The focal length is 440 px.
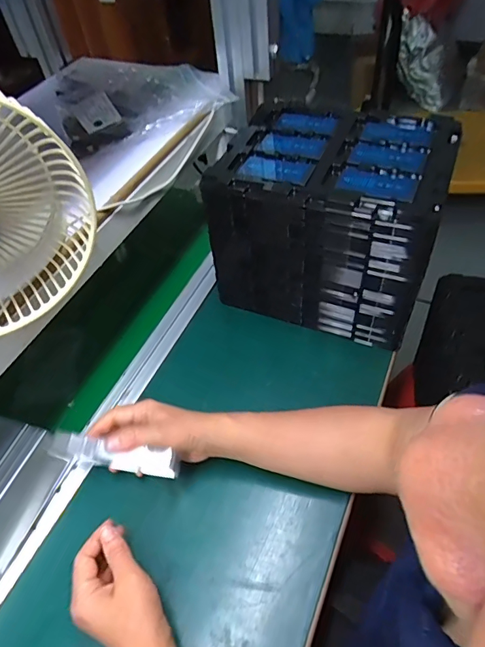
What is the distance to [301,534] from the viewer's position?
18.73 inches

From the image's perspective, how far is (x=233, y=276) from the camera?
63.2 cm

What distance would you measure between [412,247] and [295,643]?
41.5 cm

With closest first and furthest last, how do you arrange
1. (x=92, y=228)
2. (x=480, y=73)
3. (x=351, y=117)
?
(x=92, y=228)
(x=351, y=117)
(x=480, y=73)

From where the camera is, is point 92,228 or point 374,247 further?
point 374,247

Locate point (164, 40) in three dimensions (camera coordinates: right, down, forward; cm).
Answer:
(-41.6, -150.6, 234.6)

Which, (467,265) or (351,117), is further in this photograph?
(467,265)

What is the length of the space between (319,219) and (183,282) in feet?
2.294

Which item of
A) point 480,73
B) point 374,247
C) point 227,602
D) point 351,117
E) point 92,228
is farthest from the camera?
point 480,73

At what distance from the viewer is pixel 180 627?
1.423 feet

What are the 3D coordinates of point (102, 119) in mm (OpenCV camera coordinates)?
(-185, -270, 583)

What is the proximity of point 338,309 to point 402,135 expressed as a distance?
0.769 ft

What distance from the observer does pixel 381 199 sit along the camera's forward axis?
0.471m

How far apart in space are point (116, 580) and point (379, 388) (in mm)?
399

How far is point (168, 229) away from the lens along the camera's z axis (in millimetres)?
1019

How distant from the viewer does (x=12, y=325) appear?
0.386 metres

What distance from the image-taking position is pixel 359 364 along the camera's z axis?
0.613 m

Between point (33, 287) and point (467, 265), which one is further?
point (467, 265)

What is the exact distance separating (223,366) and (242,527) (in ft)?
0.747

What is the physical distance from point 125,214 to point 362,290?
30.5cm

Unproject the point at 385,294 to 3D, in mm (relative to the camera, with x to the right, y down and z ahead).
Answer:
(176, -36, 543)

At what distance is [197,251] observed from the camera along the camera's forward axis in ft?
3.489

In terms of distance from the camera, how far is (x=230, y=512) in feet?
1.626
